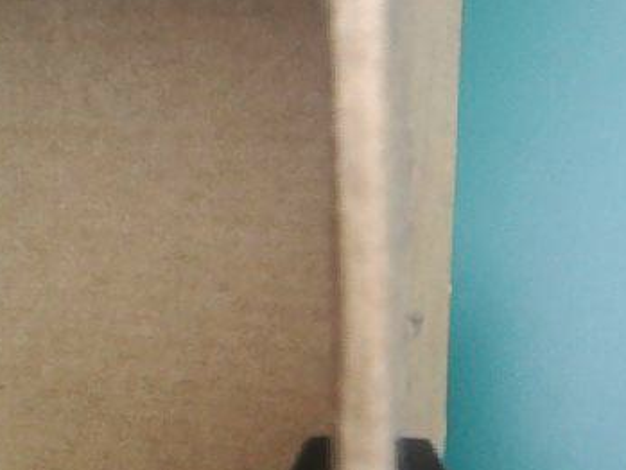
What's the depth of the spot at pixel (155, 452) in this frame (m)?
0.215 m
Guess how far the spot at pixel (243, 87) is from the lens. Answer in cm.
20.7 cm
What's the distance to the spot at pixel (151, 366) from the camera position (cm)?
21.4 cm
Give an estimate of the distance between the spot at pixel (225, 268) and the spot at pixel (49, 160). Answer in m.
0.051 m
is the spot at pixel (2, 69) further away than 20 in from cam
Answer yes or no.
No
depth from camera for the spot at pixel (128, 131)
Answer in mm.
214 mm
